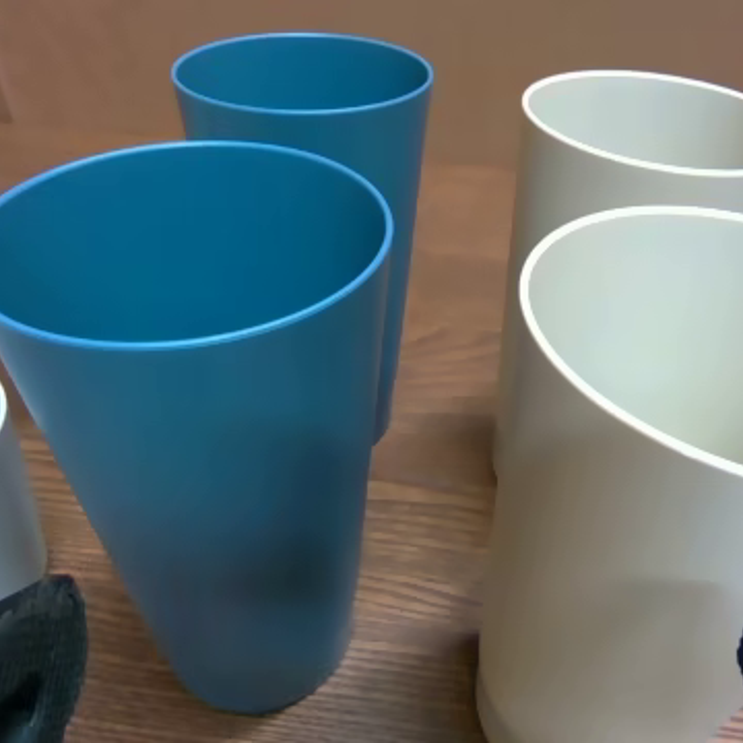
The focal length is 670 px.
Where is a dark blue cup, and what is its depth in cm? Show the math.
Location: (172, 269)
Edge pixels: (120, 150), (356, 576)
Size in the image = sqrt((356 - 120)^2 + (576 - 150)^2) = 487 px
Actual size ≈ 13.5 cm
Depth = focal length * actual size / size in the image = 670 * 13.5 / 487 = 18.6 cm
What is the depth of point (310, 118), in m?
0.202
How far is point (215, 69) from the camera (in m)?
0.249
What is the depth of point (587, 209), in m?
0.199
